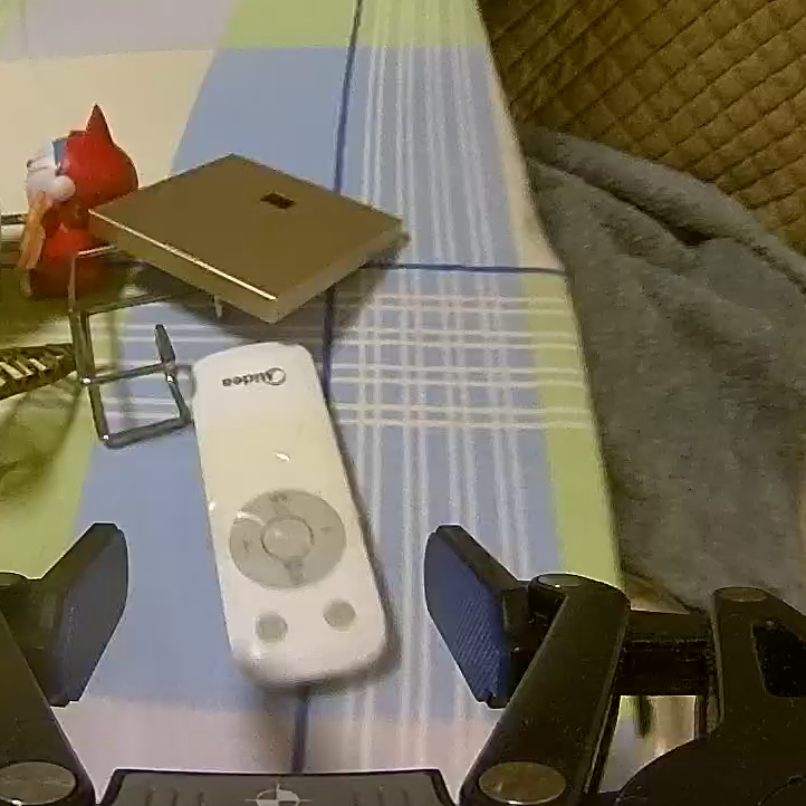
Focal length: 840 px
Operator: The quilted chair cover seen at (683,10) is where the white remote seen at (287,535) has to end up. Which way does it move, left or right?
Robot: right
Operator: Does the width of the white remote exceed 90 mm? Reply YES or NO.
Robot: NO
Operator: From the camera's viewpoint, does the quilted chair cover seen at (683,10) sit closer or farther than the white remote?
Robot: farther
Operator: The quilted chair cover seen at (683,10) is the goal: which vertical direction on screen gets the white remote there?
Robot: up
